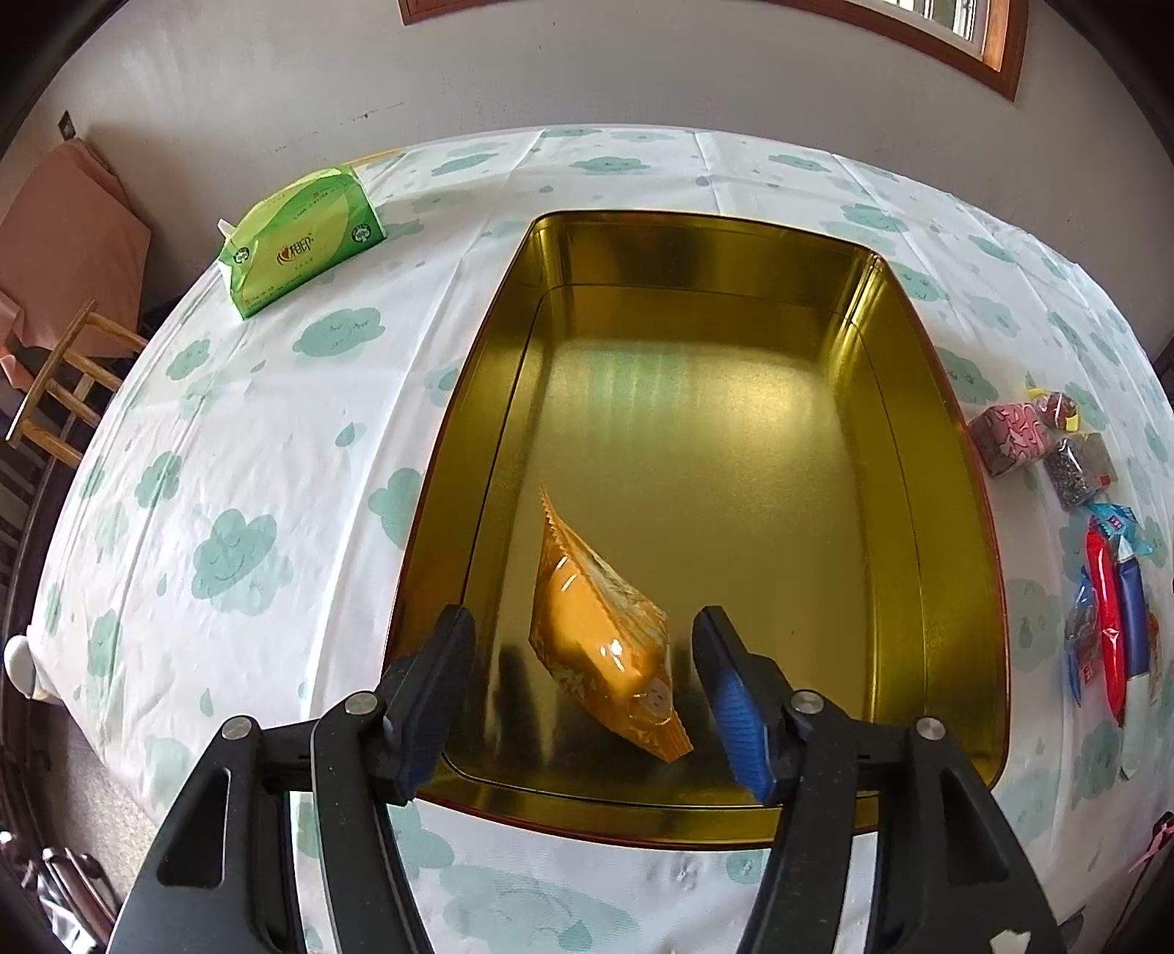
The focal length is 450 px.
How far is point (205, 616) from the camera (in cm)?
15.8
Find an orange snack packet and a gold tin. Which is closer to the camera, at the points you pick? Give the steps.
Orange snack packet: pixel (606, 632), depth ≈ 10.2 cm
Gold tin: pixel (470, 412), depth ≈ 14.6 cm
Compare the depths: 10.2 < 14.6
Closer to the camera: orange snack packet
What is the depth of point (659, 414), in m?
0.187
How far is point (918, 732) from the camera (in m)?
0.060
